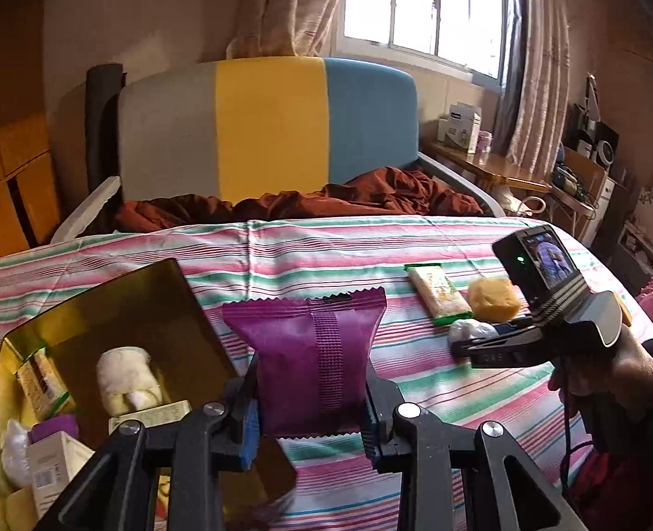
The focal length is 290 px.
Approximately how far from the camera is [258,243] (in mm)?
430

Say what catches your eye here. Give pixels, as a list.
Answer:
- rumpled brown blanket (357, 197)

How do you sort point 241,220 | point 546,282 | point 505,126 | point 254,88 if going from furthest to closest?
point 505,126 > point 254,88 > point 241,220 > point 546,282

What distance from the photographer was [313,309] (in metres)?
0.094

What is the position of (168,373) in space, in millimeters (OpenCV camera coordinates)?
(-154, 105, 234)

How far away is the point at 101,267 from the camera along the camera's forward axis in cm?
35.4

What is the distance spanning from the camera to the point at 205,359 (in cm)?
25.3

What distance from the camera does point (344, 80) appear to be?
2.837 feet

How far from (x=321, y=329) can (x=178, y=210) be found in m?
0.562

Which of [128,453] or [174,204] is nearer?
[128,453]

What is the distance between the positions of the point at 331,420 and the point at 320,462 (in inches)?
5.56

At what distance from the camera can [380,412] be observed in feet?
0.247

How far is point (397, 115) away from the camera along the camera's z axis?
95.9 cm

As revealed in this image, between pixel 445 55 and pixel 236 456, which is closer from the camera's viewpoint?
pixel 236 456

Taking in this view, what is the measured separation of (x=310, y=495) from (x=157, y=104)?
108.2 centimetres

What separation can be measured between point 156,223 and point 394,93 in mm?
938

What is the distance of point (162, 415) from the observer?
16.7 cm

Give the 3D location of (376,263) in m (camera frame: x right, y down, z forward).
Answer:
(0.072, -0.003, 0.407)
